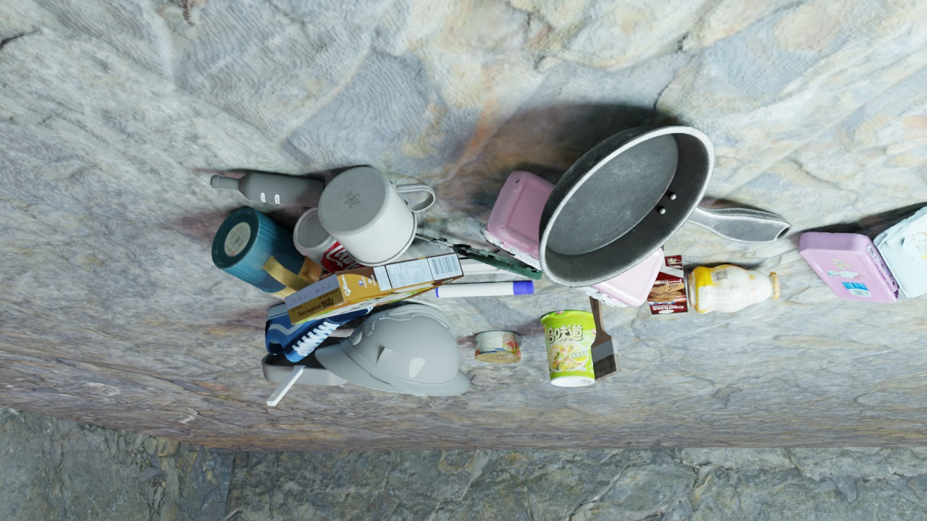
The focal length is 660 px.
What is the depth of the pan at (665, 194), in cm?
65.6
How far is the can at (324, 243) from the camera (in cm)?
77.7
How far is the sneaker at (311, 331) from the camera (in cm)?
104.7
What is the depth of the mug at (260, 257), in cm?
78.0
